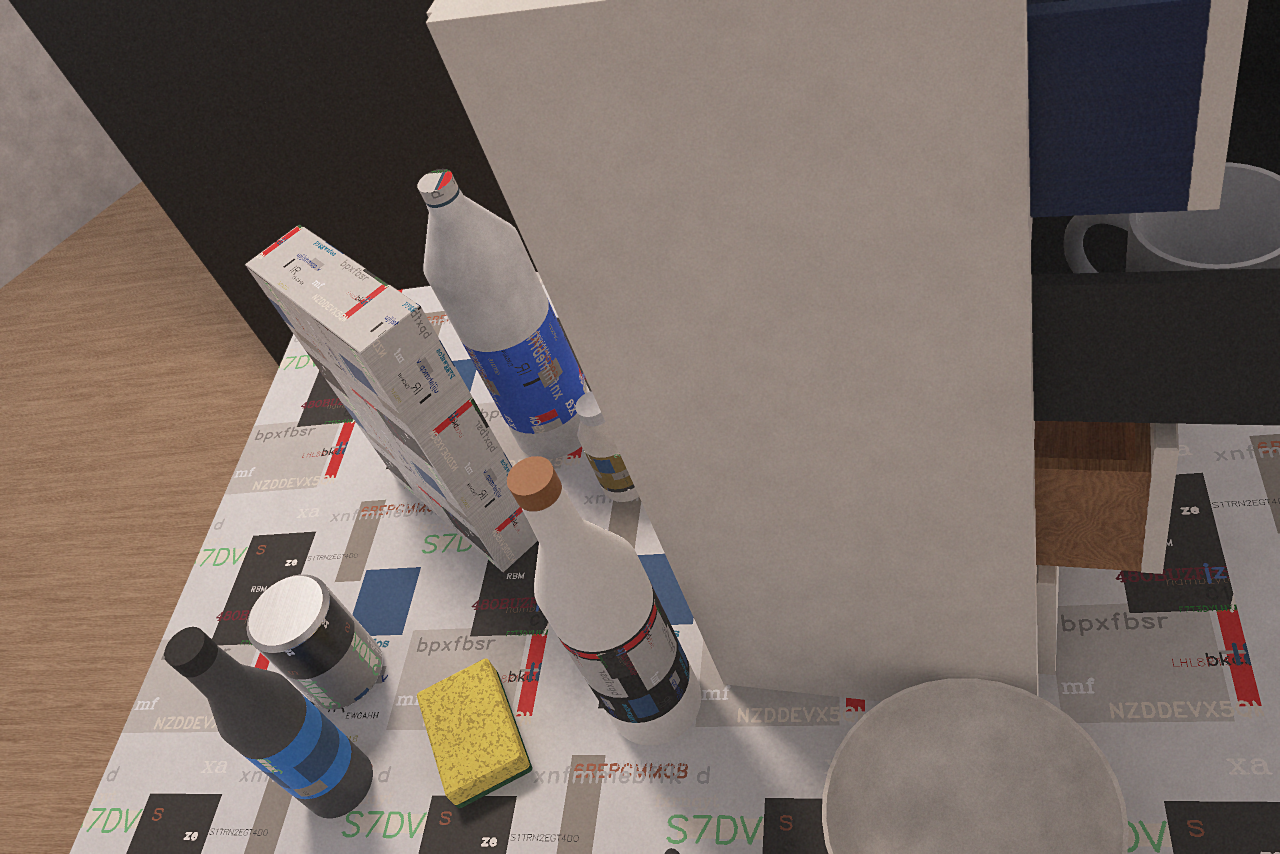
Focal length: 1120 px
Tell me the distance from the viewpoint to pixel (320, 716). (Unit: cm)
87.2

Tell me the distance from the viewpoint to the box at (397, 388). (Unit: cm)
85.5

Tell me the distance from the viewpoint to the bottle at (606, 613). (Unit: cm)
74.4

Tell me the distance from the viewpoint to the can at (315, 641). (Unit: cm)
91.4

